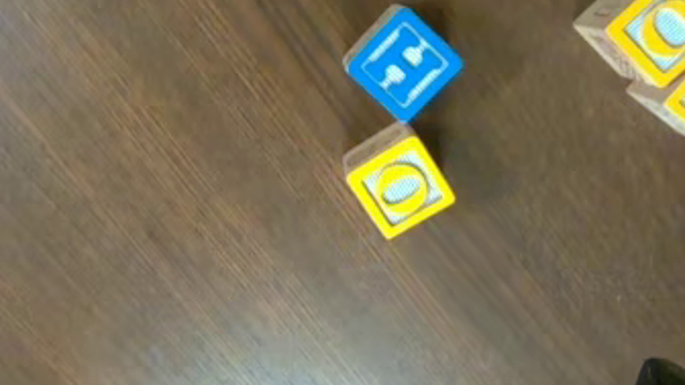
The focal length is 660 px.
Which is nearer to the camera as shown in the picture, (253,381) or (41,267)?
(41,267)

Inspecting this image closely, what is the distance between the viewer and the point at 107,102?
0.268m

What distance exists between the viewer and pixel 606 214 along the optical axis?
29.0 centimetres

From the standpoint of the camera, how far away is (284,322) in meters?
0.299

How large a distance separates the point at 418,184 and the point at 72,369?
187mm

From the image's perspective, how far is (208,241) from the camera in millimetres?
287

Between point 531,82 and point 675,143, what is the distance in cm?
6.6

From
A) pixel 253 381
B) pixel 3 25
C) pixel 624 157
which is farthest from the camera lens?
pixel 253 381

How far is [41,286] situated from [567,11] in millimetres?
252

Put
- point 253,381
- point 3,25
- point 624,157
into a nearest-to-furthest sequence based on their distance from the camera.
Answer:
point 3,25, point 624,157, point 253,381

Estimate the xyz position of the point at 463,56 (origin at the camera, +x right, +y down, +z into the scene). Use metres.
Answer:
(0.047, -0.054, 0.268)

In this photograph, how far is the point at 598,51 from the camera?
10.64 inches

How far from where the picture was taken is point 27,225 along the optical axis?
28.1 centimetres

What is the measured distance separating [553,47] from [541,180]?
2.12 inches

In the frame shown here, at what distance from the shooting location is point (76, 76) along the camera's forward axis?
264 mm

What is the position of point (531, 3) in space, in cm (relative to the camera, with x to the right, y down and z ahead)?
(7.2, -7.3, 26.4)

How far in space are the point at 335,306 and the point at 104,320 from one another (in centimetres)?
10.6

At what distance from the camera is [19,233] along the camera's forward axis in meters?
0.283

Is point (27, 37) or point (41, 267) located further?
point (41, 267)

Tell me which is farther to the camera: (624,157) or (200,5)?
(624,157)

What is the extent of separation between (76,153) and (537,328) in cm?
21.5

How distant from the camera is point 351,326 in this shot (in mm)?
301

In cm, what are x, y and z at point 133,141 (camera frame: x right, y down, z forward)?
(-8.9, -2.2, 27.3)
